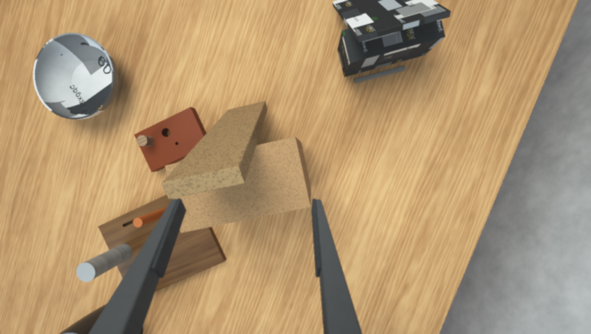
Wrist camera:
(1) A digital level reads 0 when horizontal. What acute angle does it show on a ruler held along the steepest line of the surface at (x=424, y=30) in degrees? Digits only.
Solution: 0
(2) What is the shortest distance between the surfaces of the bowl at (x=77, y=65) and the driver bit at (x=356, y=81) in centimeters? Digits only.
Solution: 28.0
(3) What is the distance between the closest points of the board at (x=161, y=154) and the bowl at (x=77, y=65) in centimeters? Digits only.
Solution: 4.2
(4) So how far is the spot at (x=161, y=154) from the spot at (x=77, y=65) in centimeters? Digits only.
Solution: 15.9
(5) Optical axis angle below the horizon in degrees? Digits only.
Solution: 85
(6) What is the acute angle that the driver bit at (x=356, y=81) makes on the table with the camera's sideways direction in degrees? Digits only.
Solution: 14
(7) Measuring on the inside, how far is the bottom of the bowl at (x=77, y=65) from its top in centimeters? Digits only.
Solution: 2.7
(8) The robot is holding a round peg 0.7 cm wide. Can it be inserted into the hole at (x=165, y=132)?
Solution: Yep.
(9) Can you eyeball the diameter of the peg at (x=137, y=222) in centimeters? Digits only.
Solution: 1.0
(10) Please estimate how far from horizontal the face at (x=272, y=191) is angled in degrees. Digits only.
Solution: 0
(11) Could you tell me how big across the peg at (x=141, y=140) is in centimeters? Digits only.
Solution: 1.3
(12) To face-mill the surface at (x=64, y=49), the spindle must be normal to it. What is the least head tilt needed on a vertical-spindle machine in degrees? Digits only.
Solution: 53
